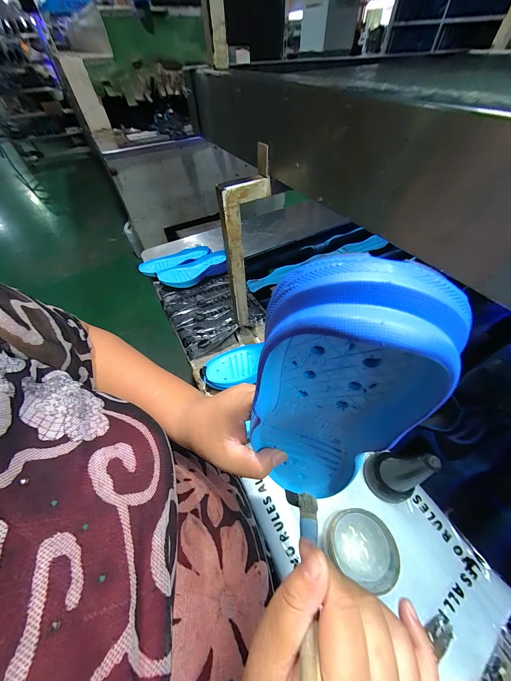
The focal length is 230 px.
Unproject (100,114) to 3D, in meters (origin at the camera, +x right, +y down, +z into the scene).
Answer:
(-0.857, -1.255, 1.296)

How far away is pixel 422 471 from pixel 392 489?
8.6cm

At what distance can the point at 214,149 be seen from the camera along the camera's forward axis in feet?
3.96

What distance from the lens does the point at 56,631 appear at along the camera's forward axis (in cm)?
9.8

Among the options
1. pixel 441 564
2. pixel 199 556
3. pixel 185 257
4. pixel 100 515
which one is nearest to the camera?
pixel 100 515

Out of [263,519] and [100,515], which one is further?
[263,519]

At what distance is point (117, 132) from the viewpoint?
1333 millimetres

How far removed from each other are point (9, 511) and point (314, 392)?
151 millimetres

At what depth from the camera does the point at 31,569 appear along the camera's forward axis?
101 millimetres

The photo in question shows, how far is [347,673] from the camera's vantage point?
0.11m

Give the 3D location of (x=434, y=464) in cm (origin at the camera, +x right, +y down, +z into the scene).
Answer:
(19.9, 13.8, 26.0)

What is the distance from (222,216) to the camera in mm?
354

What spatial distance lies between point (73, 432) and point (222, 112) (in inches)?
21.92

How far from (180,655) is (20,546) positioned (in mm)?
148

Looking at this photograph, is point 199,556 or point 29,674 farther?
point 199,556

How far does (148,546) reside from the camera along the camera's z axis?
0.464 ft

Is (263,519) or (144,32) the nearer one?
(263,519)

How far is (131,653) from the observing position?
0.373 feet

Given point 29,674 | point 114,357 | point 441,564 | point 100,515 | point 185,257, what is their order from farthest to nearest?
point 185,257
point 441,564
point 114,357
point 100,515
point 29,674

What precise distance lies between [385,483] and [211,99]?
700 millimetres

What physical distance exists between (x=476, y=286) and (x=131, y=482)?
0.28 meters

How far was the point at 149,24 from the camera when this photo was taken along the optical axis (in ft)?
3.46

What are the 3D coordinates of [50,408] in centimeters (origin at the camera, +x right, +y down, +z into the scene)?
(-13.0, 4.3, 14.8)
